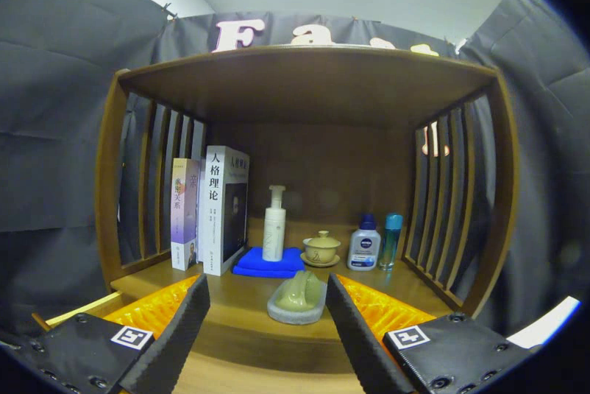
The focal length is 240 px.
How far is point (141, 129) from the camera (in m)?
0.845
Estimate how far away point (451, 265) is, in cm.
28.2
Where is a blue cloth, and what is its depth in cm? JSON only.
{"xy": [252, 266], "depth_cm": 43.0}
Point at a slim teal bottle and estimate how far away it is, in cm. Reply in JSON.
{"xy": [393, 222], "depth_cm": 44.3}
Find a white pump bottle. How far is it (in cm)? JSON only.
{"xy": [275, 215], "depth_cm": 48.6}
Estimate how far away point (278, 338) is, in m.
0.235
